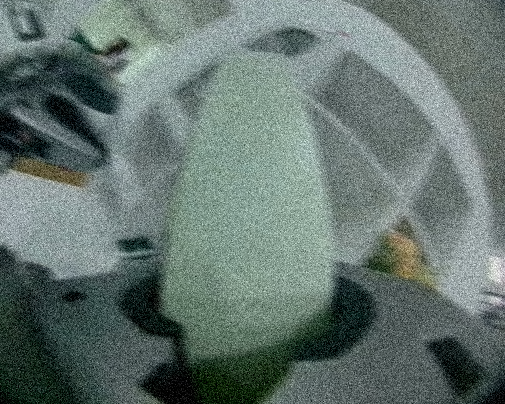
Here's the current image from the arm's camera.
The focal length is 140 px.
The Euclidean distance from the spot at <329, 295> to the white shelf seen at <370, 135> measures 0.693 m.
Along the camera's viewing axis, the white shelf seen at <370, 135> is 0.472 m out.
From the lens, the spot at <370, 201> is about 0.340 m away.
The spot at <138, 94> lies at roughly 0.705 m from the camera.
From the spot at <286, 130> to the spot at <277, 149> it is 0.015 m.
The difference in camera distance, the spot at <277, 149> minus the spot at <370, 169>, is -0.207 m.
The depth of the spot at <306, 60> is 0.281 m.
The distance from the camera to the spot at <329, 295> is 0.052 m.
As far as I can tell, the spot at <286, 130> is 0.071 m from the camera.
